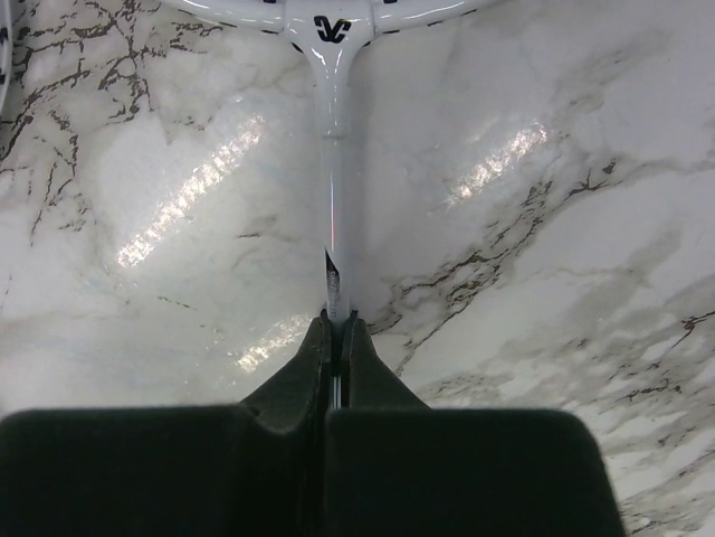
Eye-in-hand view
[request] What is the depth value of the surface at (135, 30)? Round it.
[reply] 11 cm
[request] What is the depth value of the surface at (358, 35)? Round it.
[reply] 11 cm
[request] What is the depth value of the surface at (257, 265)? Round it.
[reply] 14 cm
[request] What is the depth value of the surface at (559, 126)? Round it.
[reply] 12 cm
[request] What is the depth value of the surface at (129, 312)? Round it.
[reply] 15 cm
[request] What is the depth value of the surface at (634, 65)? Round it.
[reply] 12 cm
